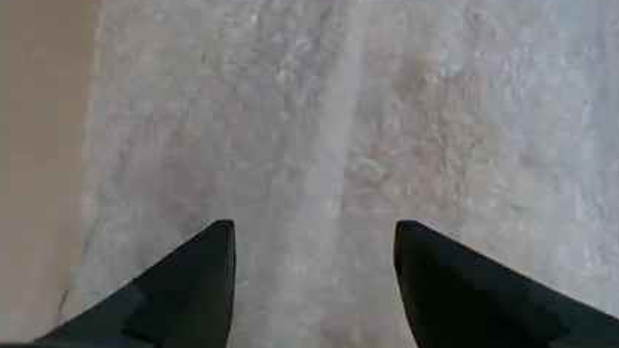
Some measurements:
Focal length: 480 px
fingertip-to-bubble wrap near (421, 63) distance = 0.113 m
